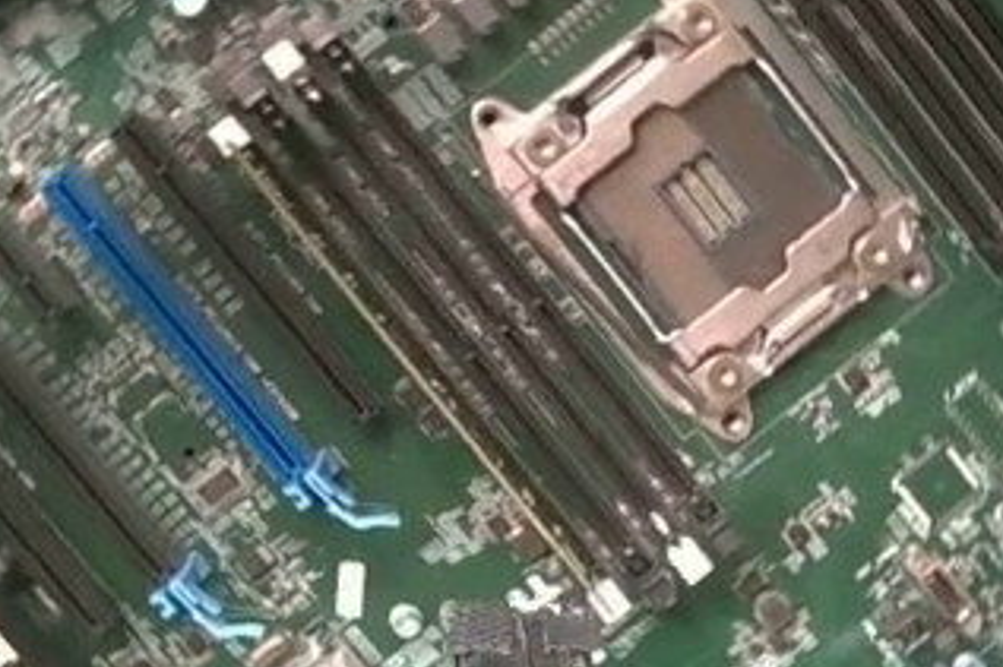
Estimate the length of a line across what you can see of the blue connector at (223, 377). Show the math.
True span ≈ 10.9 cm
Endpoints: (45, 184), (364, 530)
Apparent span = √((364 − 45)² + (530 − 184)²) = 471 px
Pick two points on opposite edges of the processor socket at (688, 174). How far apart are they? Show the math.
True span ≈ 8.3 cm
Endpoints: (599, 64), (818, 334)
Apparent span = √((818 − 599)² + (334 − 64)²) = 348 px
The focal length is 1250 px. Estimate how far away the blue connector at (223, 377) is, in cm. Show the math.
Distance from the camera = focal length × true span ÷ apparent span = 1250 × 10.9 ÷ 471 = 28.9 cm
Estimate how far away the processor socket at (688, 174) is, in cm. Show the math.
Distance from the camera = focal length × true span ÷ apparent span = 1250 × 8.3 ÷ 348 = 29.8 cm
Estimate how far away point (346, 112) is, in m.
0.294
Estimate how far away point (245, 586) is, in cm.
30.5
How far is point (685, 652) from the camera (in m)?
0.308
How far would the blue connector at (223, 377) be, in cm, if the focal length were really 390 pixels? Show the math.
Distance from the camera = focal length × true span ÷ apparent span = 390 × 10.9 ÷ 471 = 9.0 cm
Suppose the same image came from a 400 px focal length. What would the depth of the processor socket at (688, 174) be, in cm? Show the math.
Distance from the camera = focal length × true span ÷ apparent span = 400 × 8.3 ÷ 348 = 9.5 cm
